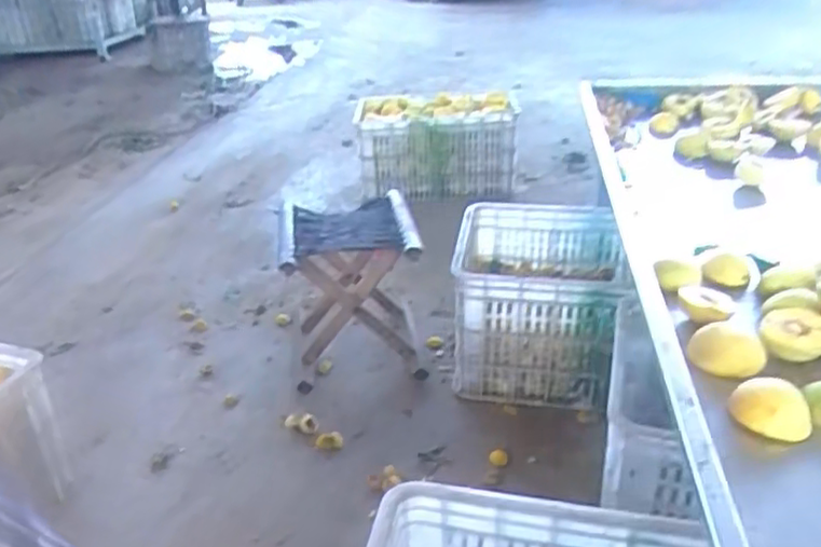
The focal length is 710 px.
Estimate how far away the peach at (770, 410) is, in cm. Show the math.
Endpoints: (728, 410), (810, 410)
Actual size ≈ 8.0 cm
Size in pixels = 810 - 728 = 82 px
Distance = focal length * actual size / size in pixels = 710 * 8.0 / 82 = 69.3 cm
